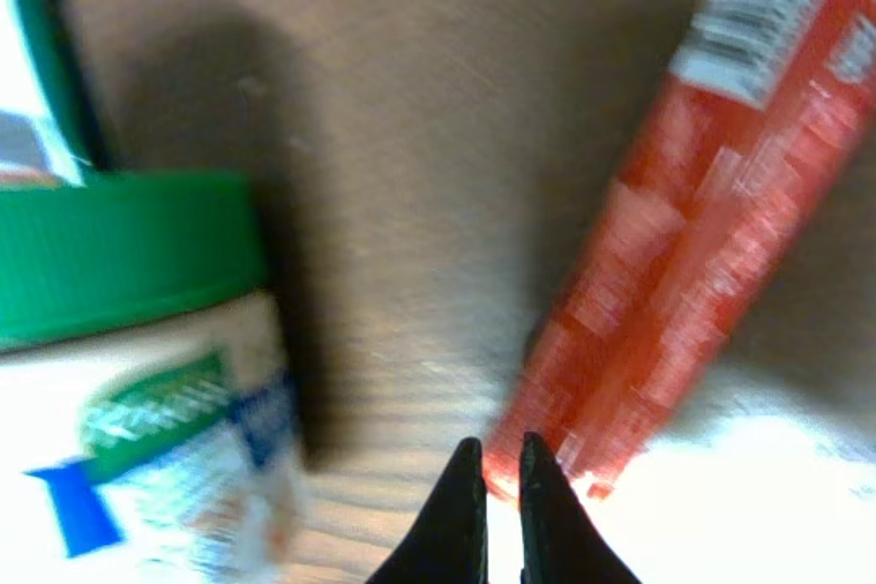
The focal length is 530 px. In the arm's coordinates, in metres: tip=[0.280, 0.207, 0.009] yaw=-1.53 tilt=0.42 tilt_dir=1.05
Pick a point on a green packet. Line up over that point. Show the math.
Green packet: pixel (41, 143)
Going straight down, the gripper lands at: (507, 460)
Gap right in the image ≈ -0.127 m
Gap up in the image ≈ 0.063 m
Image right, in the arm's axes = (cos(yaw), sin(yaw)) = (cos(-1.53), sin(-1.53)) = (0.041, -0.999)
Image up, in the arm's axes = (-sin(yaw), cos(yaw)) = (0.999, 0.041)
Move = gap right * image right + gap up * image up = -0.127 * (0.041, -0.999) + 0.063 * (0.999, 0.041) = (0.058, 0.129) m
Target = tip + move = (0.280, 0.207) + (0.058, 0.129) = (0.338, 0.336) m
Length of the move = sqrt(0.058^2 + 0.129^2) = 0.141 m
Lined up before moving (within 0.02 m)? 0.141 >= 0.02, so no
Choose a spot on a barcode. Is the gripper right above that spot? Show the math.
Barcode: pixel (734, 55)
Going straight down, the gripper lands at: (507, 460)
Gap right in the image ≈ 0.034 m
Gap up in the image ≈ 0.072 m
Image right, in the arm's axes = (cos(yaw), sin(yaw)) = (cos(-1.53), sin(-1.53)) = (0.041, -0.999)
Image up, in the arm's axes = (-sin(yaw), cos(yaw)) = (0.999, 0.041)
Move = gap right * image right + gap up * image up = 0.034 * (0.041, -0.999) + 0.072 * (0.999, 0.041) = (0.073, -0.031) m
Target = tip + move = (0.280, 0.207) + (0.073, -0.031) = (0.353, 0.176) m
Length of the move = sqrt(0.073^2 + (-0.031)^2) = 0.079 m
Lined up (within 0.02 m)? 0.079 >= 0.02, so no
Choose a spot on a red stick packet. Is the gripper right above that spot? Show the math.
Red stick packet: pixel (787, 65)
Going straight down, the gripper lands at: (507, 460)
Gap right in the image ≈ 0.041 m
Gap up in the image ≈ 0.069 m
Image right, in the arm's axes = (cos(yaw), sin(yaw)) = (cos(-1.53), sin(-1.53)) = (0.041, -0.999)
Image up, in the arm's axes = (-sin(yaw), cos(yaw)) = (0.999, 0.041)
Move = gap right * image right + gap up * image up = 0.041 * (0.041, -0.999) + 0.069 * (0.999, 0.041) = (0.071, -0.038) m
Target = tip + move = (0.280, 0.207) + (0.071, -0.038) = (0.351, 0.169) m
Length of the move = sqrt(0.071^2 + (-0.038)^2) = 0.081 m
Lined up (within 0.02 m)? 0.081 >= 0.02, so no
